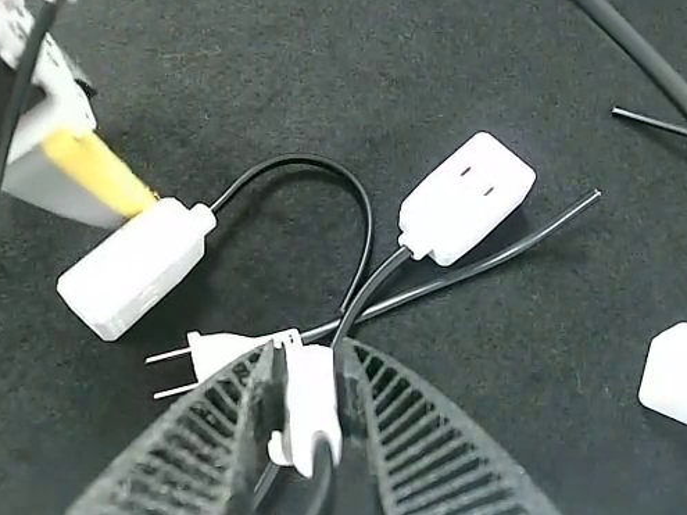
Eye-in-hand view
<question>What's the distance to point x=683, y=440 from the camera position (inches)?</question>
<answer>8.7 in</answer>
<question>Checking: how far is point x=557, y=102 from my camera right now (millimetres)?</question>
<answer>282 mm</answer>
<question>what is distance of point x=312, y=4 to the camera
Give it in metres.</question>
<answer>0.297 m</answer>
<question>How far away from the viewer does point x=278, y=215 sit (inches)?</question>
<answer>9.8 in</answer>
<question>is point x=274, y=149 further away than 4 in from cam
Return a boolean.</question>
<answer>True</answer>
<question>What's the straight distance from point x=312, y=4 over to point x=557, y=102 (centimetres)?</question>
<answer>12.0 cm</answer>
